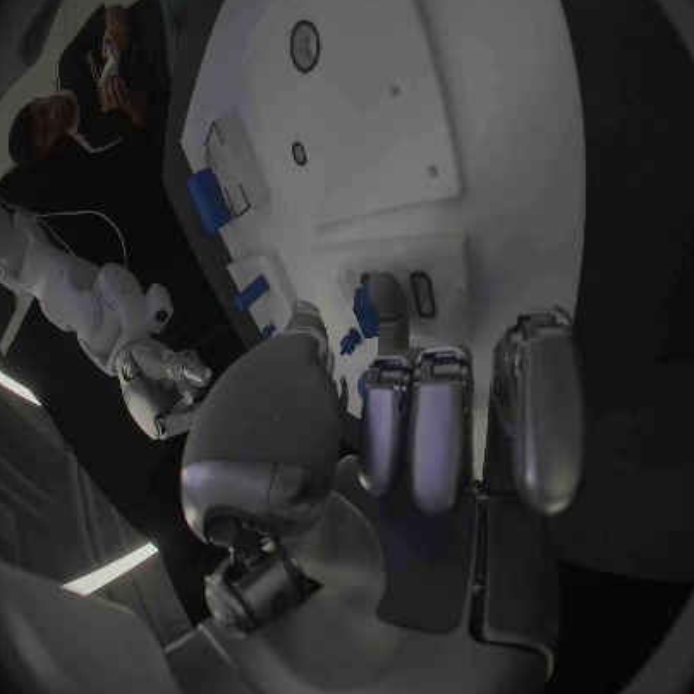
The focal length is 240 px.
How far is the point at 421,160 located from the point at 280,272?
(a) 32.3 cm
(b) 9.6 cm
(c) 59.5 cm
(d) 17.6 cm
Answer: (d) 17.6 cm
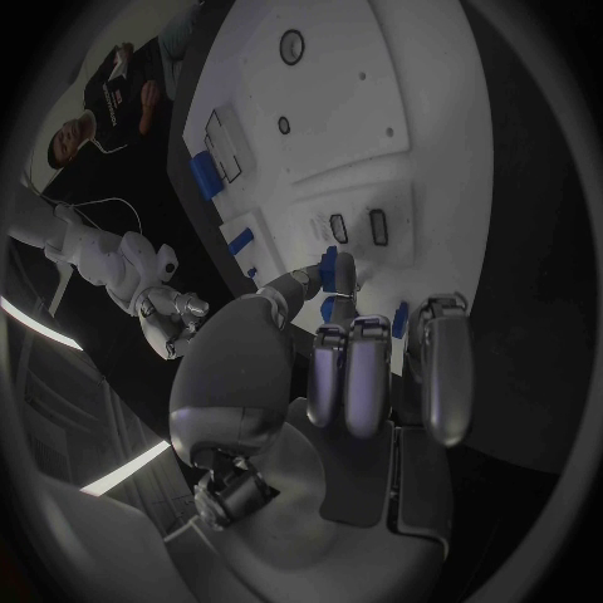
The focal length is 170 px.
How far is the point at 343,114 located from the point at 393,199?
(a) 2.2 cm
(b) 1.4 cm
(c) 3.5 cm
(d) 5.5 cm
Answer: (d) 5.5 cm
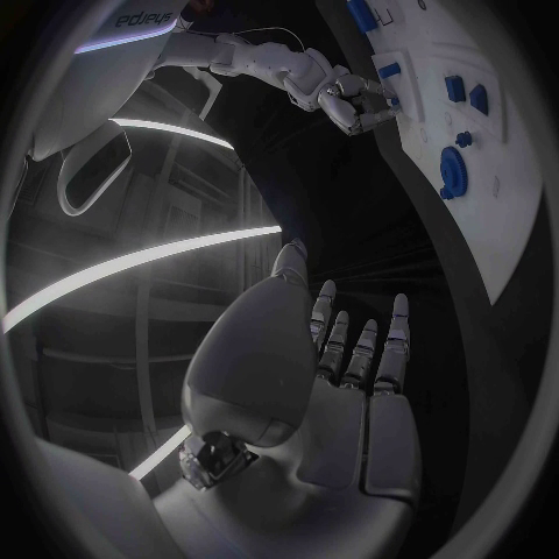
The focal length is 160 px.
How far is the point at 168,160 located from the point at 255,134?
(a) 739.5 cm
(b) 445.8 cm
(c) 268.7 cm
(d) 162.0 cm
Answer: (d) 162.0 cm
